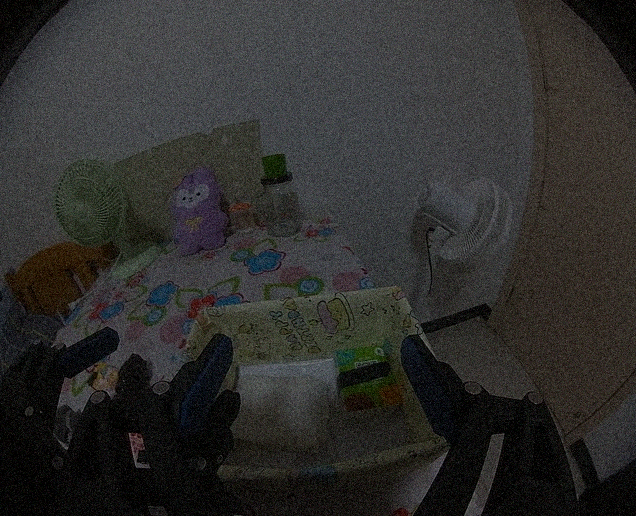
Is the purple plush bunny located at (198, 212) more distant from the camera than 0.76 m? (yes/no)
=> no
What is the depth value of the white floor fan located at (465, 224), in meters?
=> 0.566 m
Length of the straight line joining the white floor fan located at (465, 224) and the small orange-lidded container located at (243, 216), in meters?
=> 0.584 m
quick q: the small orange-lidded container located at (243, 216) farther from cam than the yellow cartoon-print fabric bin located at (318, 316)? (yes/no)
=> yes
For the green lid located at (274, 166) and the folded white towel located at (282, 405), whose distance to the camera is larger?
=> the green lid
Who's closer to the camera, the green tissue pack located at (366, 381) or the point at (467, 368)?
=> the green tissue pack located at (366, 381)
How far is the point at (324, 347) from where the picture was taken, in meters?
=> 0.247 m
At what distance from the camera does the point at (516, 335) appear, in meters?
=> 0.903 m
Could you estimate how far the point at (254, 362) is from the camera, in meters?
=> 0.255 m
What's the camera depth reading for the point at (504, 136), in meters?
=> 0.613 m
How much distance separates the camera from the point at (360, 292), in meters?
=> 0.223 m
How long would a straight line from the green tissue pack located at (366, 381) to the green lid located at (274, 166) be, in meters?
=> 0.447 m
